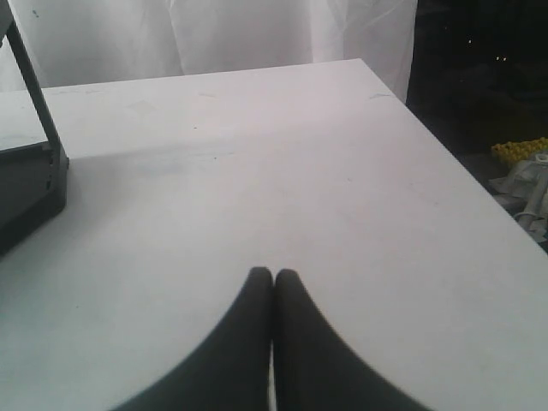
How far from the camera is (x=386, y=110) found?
0.490 meters

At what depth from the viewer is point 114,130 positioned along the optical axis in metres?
0.510

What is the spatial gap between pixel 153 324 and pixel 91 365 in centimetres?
4.0

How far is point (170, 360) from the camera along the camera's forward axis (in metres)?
0.245

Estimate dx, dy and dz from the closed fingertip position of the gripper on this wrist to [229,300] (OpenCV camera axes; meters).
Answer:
(-0.028, 0.043, 0.158)

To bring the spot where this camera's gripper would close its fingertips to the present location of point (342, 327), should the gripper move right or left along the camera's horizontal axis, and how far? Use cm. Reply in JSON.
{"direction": "right", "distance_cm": 4.2}

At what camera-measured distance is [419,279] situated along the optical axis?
0.279 m

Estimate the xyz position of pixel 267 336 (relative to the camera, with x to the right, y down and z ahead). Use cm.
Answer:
(-0.1, 3.1, 8.8)

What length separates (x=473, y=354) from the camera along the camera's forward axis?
0.763ft

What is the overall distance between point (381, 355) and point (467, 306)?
0.214 feet

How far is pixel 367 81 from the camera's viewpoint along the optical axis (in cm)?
56.8

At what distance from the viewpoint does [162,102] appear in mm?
571

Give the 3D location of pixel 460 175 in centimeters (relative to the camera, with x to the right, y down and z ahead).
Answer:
(16.4, -1.1, 37.2)

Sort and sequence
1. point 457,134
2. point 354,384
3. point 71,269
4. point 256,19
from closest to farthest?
point 354,384 < point 71,269 < point 256,19 < point 457,134

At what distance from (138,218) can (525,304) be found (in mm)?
289

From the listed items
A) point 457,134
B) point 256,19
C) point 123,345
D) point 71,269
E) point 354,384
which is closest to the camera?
point 354,384

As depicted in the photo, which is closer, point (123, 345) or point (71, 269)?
point (123, 345)

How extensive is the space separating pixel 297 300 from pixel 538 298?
0.227m

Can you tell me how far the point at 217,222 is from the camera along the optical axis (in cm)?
34.7

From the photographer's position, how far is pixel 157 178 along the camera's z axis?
412 mm

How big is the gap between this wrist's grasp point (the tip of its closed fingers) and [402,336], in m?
0.156

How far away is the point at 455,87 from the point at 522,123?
0.944ft

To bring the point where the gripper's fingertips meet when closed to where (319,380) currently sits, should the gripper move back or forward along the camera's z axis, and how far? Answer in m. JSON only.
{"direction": "back", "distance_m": 0.053}

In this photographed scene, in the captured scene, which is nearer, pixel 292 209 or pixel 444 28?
pixel 292 209

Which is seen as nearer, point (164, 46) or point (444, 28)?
point (164, 46)

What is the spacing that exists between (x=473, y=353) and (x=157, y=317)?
0.188 metres

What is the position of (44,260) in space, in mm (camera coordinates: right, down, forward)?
(-176, 56, 327)
